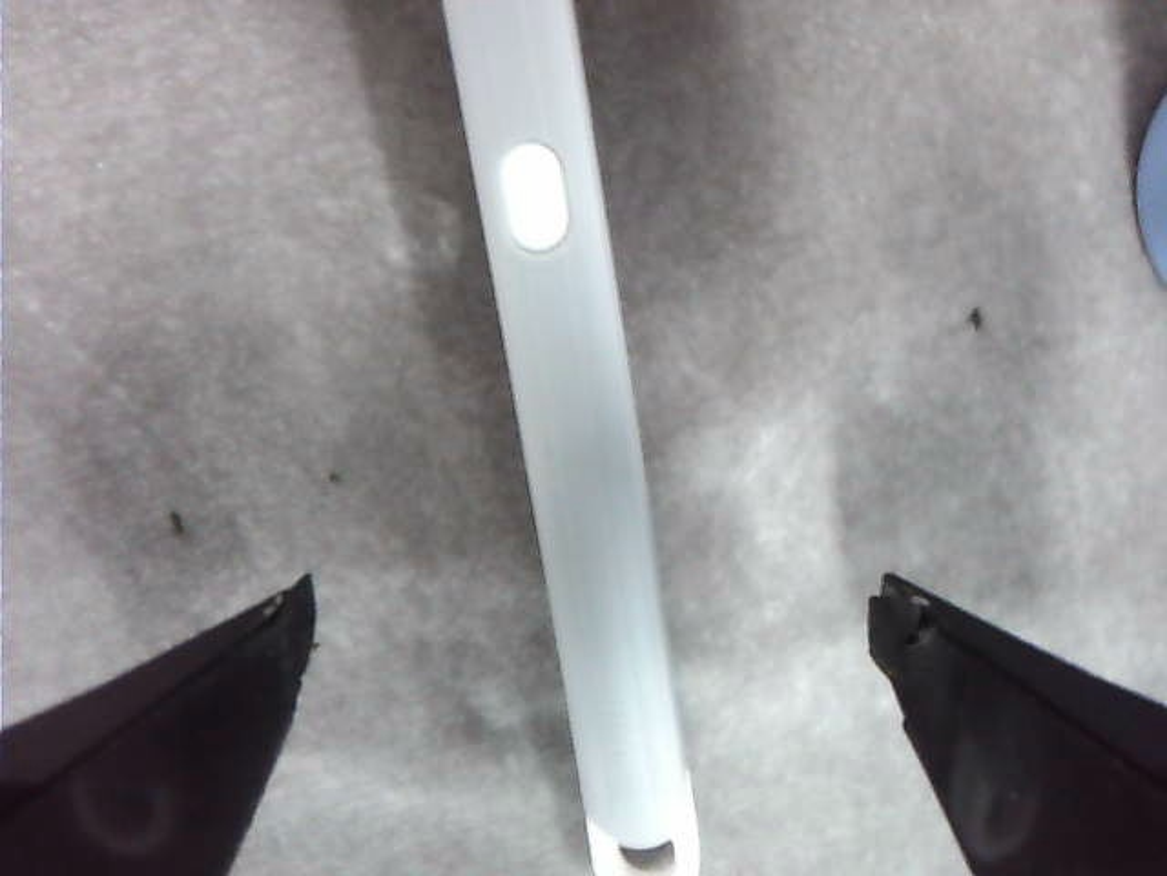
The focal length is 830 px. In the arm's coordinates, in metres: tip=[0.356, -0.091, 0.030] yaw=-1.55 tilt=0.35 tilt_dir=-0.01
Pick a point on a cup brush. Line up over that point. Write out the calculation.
Cup brush: at (568, 458)
Spot straight below the gripper: (596, 601)
Gap right in the image ≈ -0.004 m
Gap up in the image ≈ 0.024 m
Image right, in the arm's axes = (cos(yaw), sin(yaw)) = (cos(-1.55), sin(-1.55)) = (0.021, -1.000)
Image up, in the arm's axes = (-sin(yaw), cos(yaw)) = (1.000, 0.021)
Move = gap right × image right + gap up × image up = -0.004 × (0.021, -1.000) + 0.024 × (1.000, 0.021) = (0.024, 0.005) m
Goal = tip + move = (0.356, -0.091) + (0.024, 0.005) = (0.380, -0.086) m
Distance to move = √(0.024² + 0.005²) = 0.025 m
Lined up already (within 0.02 m)? 0.025 ≥ 0.02, so no
